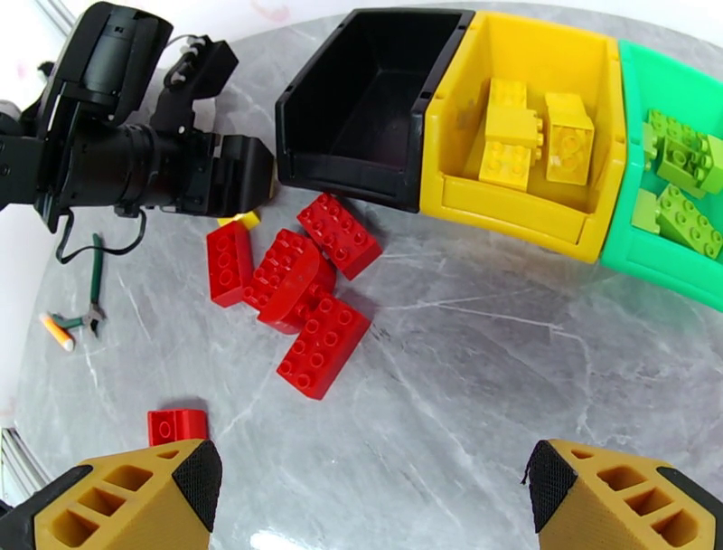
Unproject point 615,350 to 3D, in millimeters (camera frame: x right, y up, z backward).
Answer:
(156, -46, -202)

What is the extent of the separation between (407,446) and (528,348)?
9.7 centimetres

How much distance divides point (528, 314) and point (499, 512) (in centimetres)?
12.7

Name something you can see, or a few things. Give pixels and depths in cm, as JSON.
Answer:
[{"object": "yellow bin", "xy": [505, 203], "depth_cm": 21.5}]

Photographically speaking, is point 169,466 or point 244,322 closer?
point 169,466

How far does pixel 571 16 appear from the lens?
32.4cm

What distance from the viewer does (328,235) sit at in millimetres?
269

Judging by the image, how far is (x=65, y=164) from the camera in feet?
0.491

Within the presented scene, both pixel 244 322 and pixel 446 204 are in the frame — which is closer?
pixel 446 204

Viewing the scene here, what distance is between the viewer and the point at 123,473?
0.210 feet

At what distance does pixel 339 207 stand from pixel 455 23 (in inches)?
7.38

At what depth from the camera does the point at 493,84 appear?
0.279m

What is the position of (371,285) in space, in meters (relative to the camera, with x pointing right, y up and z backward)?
(0.001, -0.005, -0.268)

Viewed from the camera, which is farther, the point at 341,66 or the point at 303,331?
the point at 341,66

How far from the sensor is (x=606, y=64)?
203mm

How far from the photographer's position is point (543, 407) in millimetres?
204

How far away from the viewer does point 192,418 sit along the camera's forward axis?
25.1cm

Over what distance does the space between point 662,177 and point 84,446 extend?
613 millimetres
